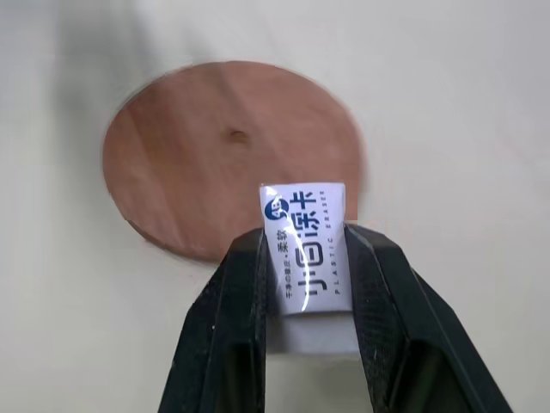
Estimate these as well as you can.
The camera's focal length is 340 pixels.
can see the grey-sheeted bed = No.
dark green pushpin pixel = Dark green pushpin not visible.
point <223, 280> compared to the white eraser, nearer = Point <223, 280>.
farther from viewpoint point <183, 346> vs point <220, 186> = Point <220, 186>.
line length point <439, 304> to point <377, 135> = 6.5 in.
